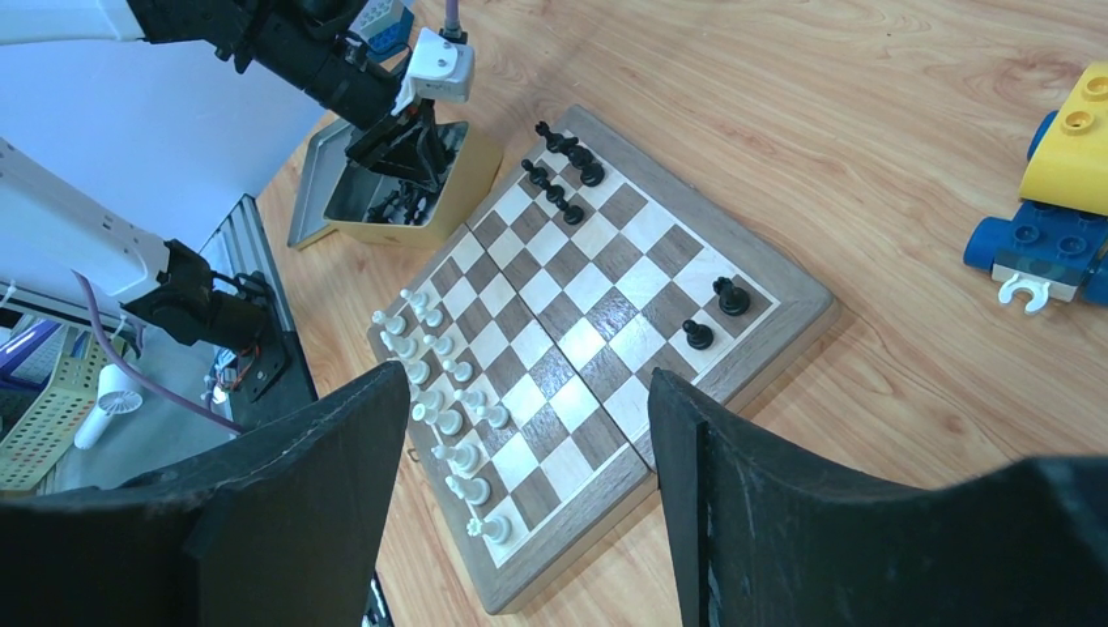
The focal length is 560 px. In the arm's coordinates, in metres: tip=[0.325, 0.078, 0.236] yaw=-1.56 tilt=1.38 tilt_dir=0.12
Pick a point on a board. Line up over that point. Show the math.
Board: at (567, 299)
Spot straight below the gripper: (740, 492)
Gap right in the picture ≈ -0.098 m
Gap up in the picture ≈ 0.141 m
Picture right, in the arm's axes = (cos(yaw), sin(yaw)) = (cos(-1.56), sin(-1.56)) = (0.011, -1.000)
Picture up, in the arm's axes = (-sin(yaw), cos(yaw)) = (1.000, 0.011)
Move = gap right · picture right + gap up · picture up = -0.098 · (0.011, -1.000) + 0.141 · (1.000, 0.011) = (0.140, 0.100) m
Goal = tip + move = (0.325, 0.078) + (0.140, 0.100) = (0.465, 0.178) m
Length of the move = √(0.140² + 0.100²) = 0.172 m
Already lined up (within 0.02 m)? 0.172 ≥ 0.02, so no
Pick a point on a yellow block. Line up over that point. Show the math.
Yellow block: at (1068, 169)
Spot straight below the gripper: (740, 492)
Gap right in the picture ≈ 0.166 m
Gap up in the picture ≈ 0.098 m
Picture right, in the arm's axes = (cos(yaw), sin(yaw)) = (cos(-1.56), sin(-1.56)) = (0.011, -1.000)
Picture up, in the arm's axes = (-sin(yaw), cos(yaw)) = (1.000, 0.011)
Move = gap right · picture right + gap up · picture up = 0.166 · (0.011, -1.000) + 0.098 · (1.000, 0.011) = (0.100, -0.165) m
Goal = tip + move = (0.325, 0.078) + (0.100, -0.165) = (0.425, -0.087) m
Length of the move = √(0.100² + (-0.165)²) = 0.193 m
Already lined up (within 0.02 m)? 0.193 ≥ 0.02, so no
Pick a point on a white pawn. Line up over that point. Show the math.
White pawn: at (459, 369)
Spot straight below the gripper: (740, 492)
Gap right in the picture ≈ -0.195 m
Gap up in the picture ≈ 0.106 m
Picture right, in the arm's axes = (cos(yaw), sin(yaw)) = (cos(-1.56), sin(-1.56)) = (0.011, -1.000)
Picture up, in the arm's axes = (-sin(yaw), cos(yaw)) = (1.000, 0.011)
Move = gap right · picture right + gap up · picture up = -0.195 · (0.011, -1.000) + 0.106 · (1.000, 0.011) = (0.104, 0.196) m
Goal = tip + move = (0.325, 0.078) + (0.104, 0.196) = (0.429, 0.274) m
Length of the move = √(0.104² + 0.196²) = 0.222 m
Already lined up (within 0.02 m)? 0.222 ≥ 0.02, so no
